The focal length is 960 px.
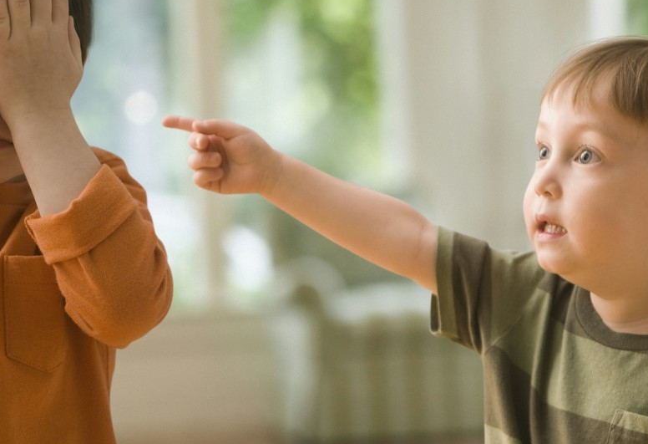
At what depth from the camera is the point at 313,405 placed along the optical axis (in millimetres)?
3730

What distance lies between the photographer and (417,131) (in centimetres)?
481

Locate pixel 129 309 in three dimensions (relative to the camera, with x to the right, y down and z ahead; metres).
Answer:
(-0.16, 0.07, 0.81)

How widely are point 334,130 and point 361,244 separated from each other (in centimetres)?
377

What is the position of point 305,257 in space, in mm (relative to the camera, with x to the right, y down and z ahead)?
(-80, 151, 4060)

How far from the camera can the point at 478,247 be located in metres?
1.05

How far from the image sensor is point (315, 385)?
12.2ft

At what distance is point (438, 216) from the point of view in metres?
4.85

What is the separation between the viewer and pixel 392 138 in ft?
16.0

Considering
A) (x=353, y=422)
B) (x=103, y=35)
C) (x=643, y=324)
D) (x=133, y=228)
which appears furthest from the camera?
(x=103, y=35)

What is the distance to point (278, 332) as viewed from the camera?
4.02 metres

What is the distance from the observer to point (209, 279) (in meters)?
4.58

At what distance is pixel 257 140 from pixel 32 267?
285 mm

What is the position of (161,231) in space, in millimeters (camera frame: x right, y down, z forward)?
(-761, 43, 4481)

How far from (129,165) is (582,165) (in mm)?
3646

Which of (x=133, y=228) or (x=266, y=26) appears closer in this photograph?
(x=133, y=228)

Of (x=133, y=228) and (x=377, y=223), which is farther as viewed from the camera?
(x=377, y=223)

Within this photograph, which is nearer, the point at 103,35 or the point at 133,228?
the point at 133,228

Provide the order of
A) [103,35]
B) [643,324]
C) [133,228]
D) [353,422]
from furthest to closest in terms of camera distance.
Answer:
[103,35], [353,422], [643,324], [133,228]

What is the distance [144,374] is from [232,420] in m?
0.46

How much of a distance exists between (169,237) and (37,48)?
3776 mm

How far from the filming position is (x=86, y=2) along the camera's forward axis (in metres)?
0.91

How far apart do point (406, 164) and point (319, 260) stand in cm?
95
